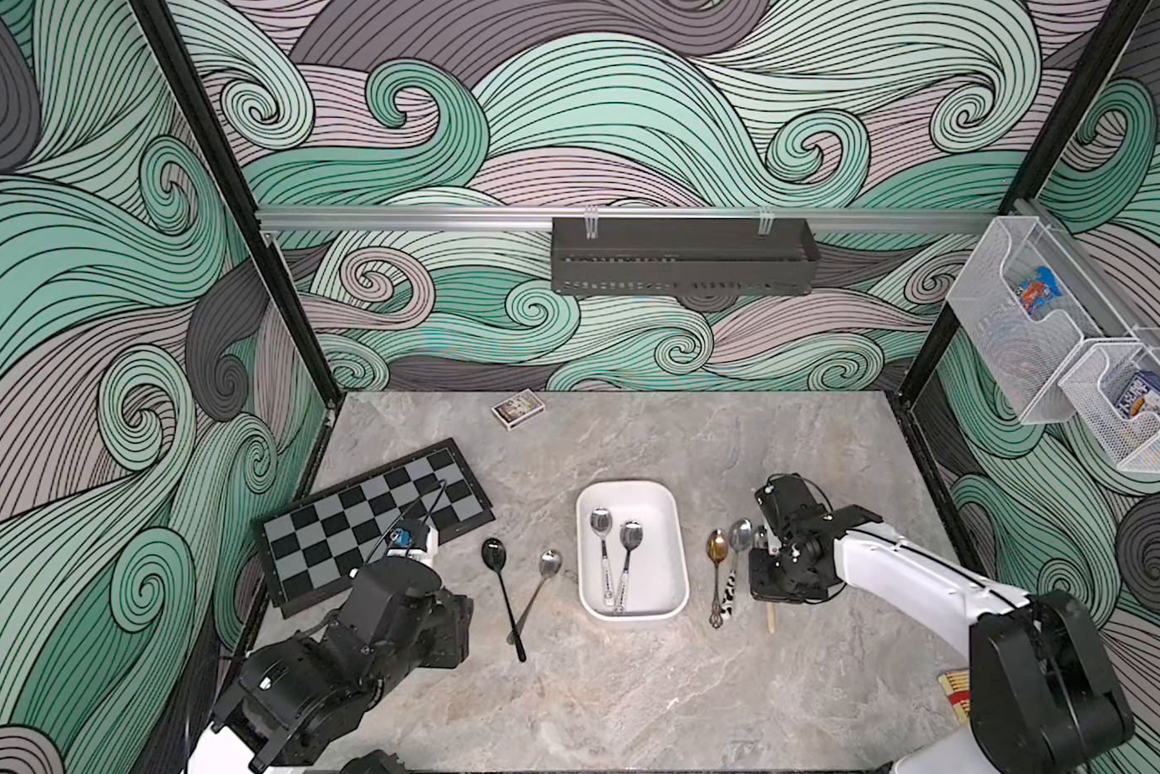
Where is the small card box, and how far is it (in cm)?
(515, 409), 119.1 cm
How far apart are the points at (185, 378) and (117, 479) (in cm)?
18.0
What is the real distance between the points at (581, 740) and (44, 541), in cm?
65.5
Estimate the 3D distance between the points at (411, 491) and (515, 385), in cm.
33.1
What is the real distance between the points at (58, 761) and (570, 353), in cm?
92.0
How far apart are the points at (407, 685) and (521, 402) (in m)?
0.561
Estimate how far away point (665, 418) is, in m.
1.210
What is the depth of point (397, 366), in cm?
122.8
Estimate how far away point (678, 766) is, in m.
0.802
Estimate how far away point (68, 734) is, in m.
0.650
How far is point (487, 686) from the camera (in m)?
0.866
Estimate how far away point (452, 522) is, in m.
1.001
